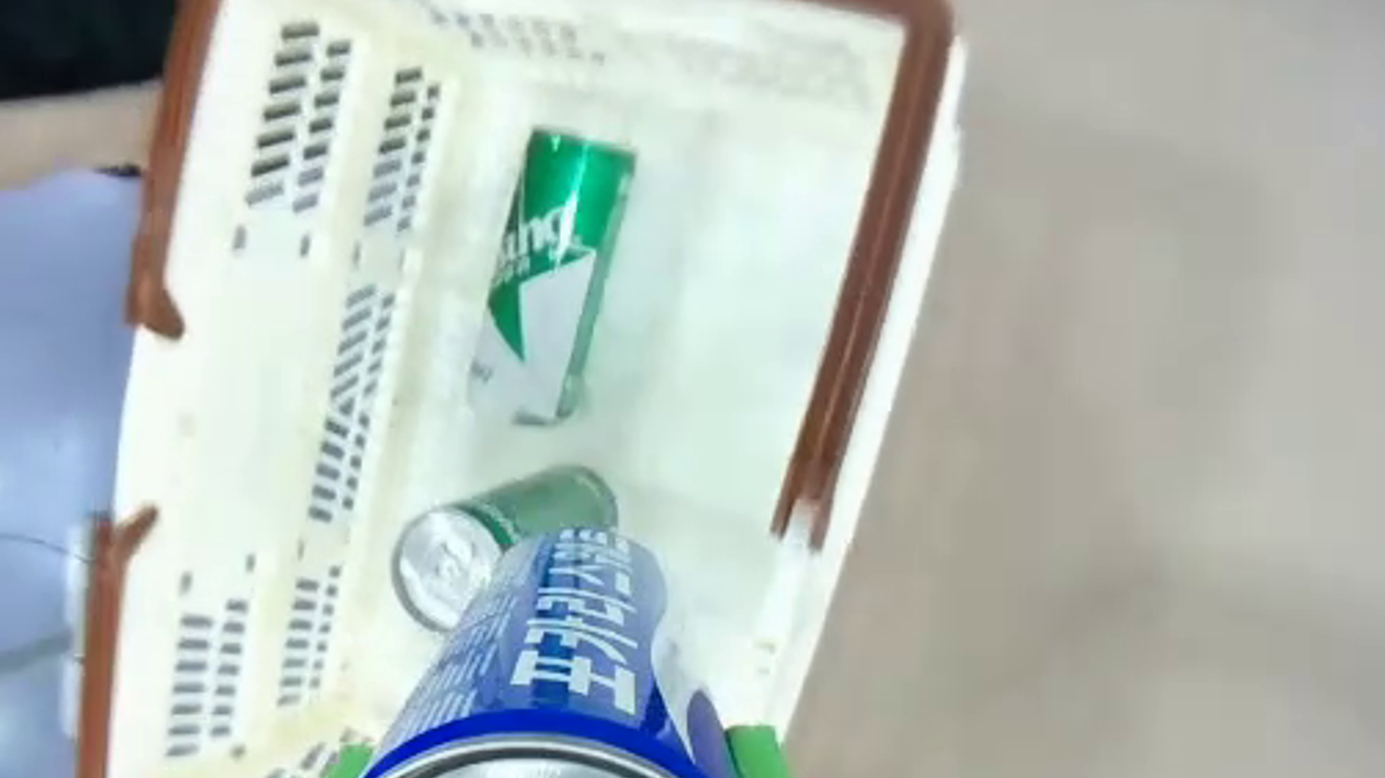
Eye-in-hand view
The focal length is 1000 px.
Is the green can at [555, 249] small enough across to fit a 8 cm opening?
yes
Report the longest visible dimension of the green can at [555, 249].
128 mm or so.
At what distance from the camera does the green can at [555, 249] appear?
Roughly 429 mm.
